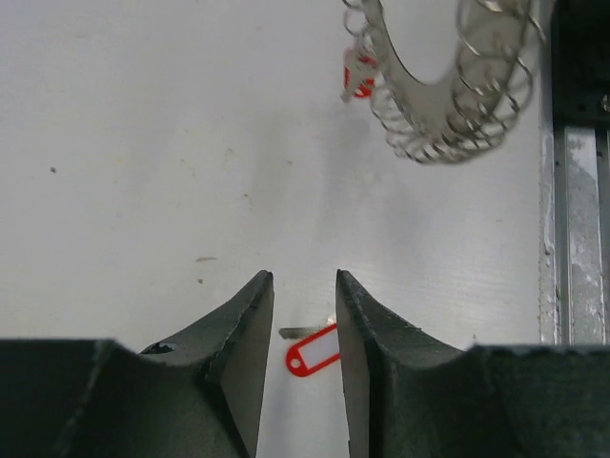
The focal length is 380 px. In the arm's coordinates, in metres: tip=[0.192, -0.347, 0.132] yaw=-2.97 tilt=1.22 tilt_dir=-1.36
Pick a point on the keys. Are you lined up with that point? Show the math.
Keys: pixel (313, 350)
Going straight down, the gripper lands at: (324, 314)
Error right in the image ~ -0.008 m
Error up in the image ~ -0.024 m
Image right, in the arm's axes = (cos(yaw), sin(yaw)) = (cos(-2.97), sin(-2.97)) = (-0.985, -0.171)
Image up, in the arm's axes = (-sin(yaw), cos(yaw)) = (0.171, -0.985)
Move = error right * image right + error up * image up = -0.008 * (-0.985, -0.171) + (-0.024) * (0.171, -0.985) = (0.004, 0.025) m
Goal = tip + move = (0.192, -0.347) + (0.004, 0.025) = (0.196, -0.322) m
Distance to move = sqrt(0.004**2 + 0.025**2) = 0.025 m
Lined up (within 0.02 m)? 0.025 >= 0.02, so no
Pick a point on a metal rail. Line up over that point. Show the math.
Metal rail: pixel (576, 239)
Going straight down, the gripper lands at: (324, 314)
Error right in the image ~ 0.176 m
Error up in the image ~ 0.050 m
Image right, in the arm's axes = (cos(yaw), sin(yaw)) = (cos(-2.97), sin(-2.97)) = (-0.985, -0.171)
Image up, in the arm's axes = (-sin(yaw), cos(yaw)) = (0.171, -0.985)
Move = error right * image right + error up * image up = 0.176 * (-0.985, -0.171) + 0.050 * (0.171, -0.985) = (-0.165, -0.079) m
Goal = tip + move = (0.192, -0.347) + (-0.165, -0.079) = (0.027, -0.426) m
Distance to move = sqrt((-0.165)**2 + (-0.079)**2) = 0.183 m
Already lined up (within 0.02 m)? 0.183 >= 0.02, so no
